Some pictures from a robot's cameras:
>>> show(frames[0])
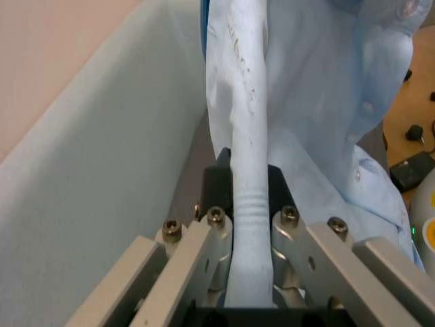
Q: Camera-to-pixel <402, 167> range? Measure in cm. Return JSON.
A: {"answer_cm": 85.7}
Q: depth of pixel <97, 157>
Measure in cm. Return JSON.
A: {"answer_cm": 55.5}
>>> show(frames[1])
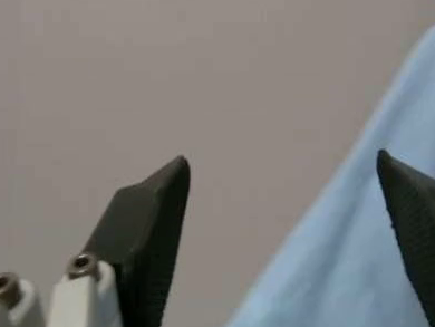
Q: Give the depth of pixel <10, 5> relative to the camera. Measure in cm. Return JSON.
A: {"answer_cm": 61.1}
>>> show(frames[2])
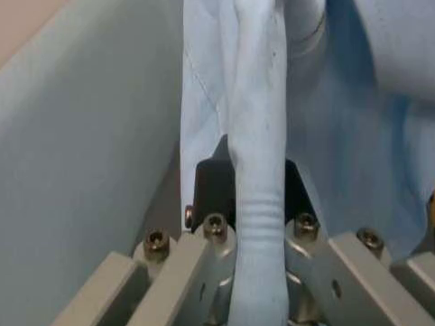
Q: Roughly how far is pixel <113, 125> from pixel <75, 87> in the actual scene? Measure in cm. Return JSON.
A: {"answer_cm": 11.0}
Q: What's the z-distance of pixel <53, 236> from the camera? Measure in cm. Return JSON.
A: {"answer_cm": 54.4}
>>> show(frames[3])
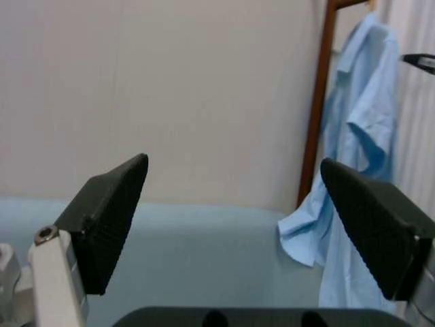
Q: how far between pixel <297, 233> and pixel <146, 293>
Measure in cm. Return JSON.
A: {"answer_cm": 53.3}
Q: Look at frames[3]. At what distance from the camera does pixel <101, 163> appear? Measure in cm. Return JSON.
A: {"answer_cm": 54.0}
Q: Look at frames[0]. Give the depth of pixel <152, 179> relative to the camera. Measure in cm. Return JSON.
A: {"answer_cm": 71.4}
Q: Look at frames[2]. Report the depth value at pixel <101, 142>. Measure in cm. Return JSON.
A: {"answer_cm": 64.3}
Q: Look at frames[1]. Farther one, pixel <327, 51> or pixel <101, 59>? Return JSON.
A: {"answer": "pixel <101, 59>"}
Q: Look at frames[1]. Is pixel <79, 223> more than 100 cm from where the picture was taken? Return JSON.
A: {"answer": false}
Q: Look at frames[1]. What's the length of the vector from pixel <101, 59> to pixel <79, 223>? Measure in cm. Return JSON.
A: {"answer_cm": 19.6}
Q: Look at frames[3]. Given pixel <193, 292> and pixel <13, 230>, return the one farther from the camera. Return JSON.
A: {"answer": "pixel <193, 292>"}
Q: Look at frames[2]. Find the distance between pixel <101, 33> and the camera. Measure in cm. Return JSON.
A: {"answer_cm": 64.2}
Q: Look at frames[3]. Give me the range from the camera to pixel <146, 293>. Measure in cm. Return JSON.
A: {"answer_cm": 58.4}
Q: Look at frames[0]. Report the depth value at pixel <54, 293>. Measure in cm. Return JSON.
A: {"answer_cm": 46.1}
